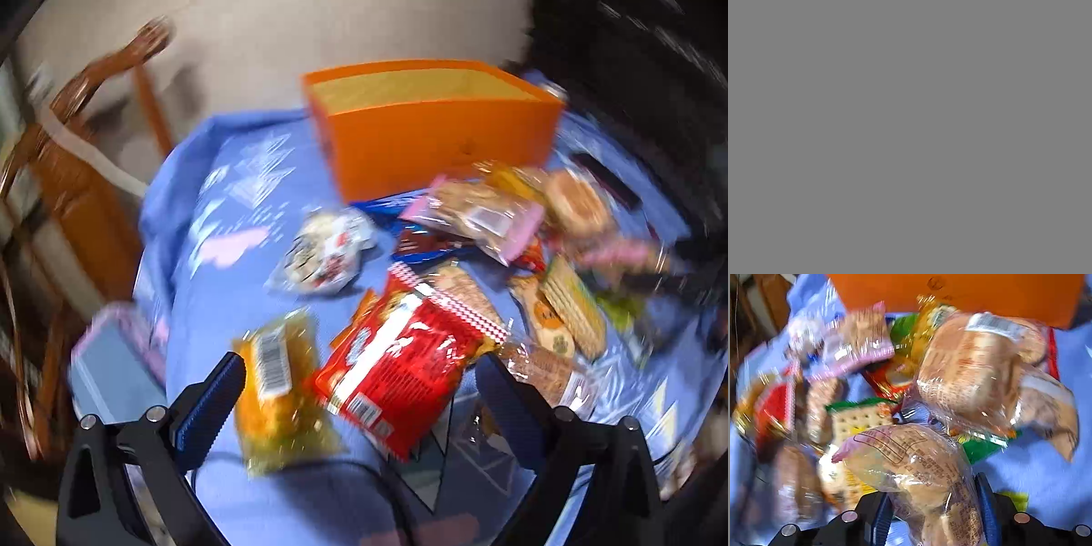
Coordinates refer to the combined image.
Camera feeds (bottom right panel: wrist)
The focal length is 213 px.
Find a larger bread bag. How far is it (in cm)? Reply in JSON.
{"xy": [981, 371], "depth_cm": 12.5}
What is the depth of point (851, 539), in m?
0.066
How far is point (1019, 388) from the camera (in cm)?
14.8
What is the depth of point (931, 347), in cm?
15.1
